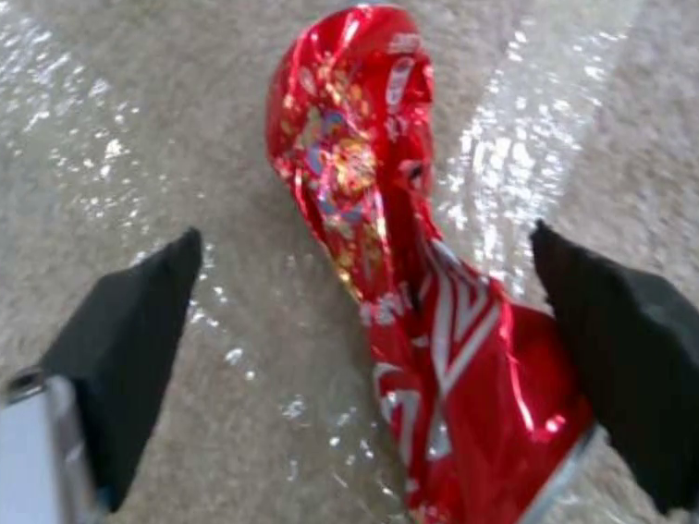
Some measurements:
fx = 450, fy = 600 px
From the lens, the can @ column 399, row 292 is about 13.0 cm away.
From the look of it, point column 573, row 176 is 16.4 cm from the camera.
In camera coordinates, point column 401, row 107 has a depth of 13.7 cm.
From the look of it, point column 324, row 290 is 15.6 cm from the camera.
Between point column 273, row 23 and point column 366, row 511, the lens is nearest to point column 366, row 511.
